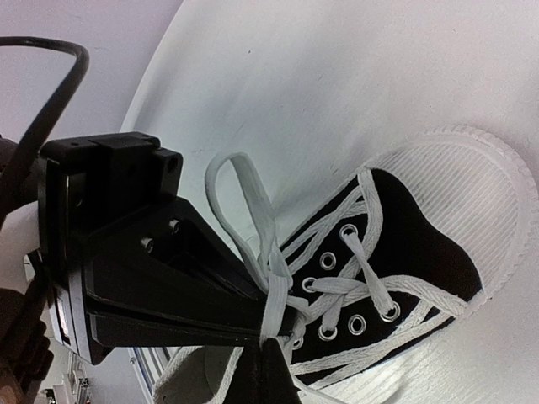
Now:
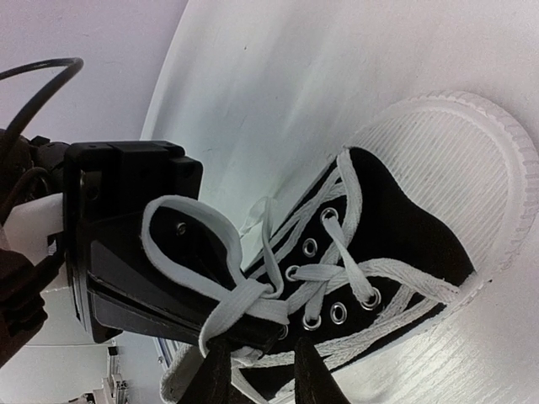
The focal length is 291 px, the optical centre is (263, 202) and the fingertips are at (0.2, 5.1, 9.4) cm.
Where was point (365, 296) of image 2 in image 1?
[385, 309]
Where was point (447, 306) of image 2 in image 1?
[455, 319]
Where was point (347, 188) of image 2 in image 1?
[369, 207]
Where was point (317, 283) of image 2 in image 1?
[335, 295]
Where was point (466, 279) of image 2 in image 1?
[474, 295]
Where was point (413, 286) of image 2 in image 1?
[430, 301]
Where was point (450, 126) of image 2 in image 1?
[472, 161]
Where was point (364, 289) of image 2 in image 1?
[385, 302]
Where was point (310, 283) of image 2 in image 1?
[328, 295]
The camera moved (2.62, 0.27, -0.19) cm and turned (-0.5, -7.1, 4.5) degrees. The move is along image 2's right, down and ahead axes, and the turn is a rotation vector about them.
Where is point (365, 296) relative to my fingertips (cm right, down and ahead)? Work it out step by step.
Same point in image 1: (385, 309)
Lens distortion: too large to triangulate
Depth by eye ~ 9.6 cm
Right of the camera ~ 3.6 cm
Down from the camera ~ 3.4 cm
From the fingertips = (right, down, depth) - fingertips = (3.6, 3.4, 9.6) - (0.2, 5.1, 9.4) = (3.4, -1.7, 0.2) cm
Between the fingers? maybe
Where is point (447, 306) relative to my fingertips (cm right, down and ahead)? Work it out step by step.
Same point in image 1: (455, 319)
Lens distortion: too large to triangulate
Depth by eye ~ 8.4 cm
Right of the camera ~ 6.5 cm
Down from the camera ~ 3.7 cm
From the fingertips = (right, down, depth) - fingertips = (6.5, 3.7, 8.4) - (0.2, 5.1, 9.4) = (6.3, -1.4, -1.0) cm
Between the fingers? no
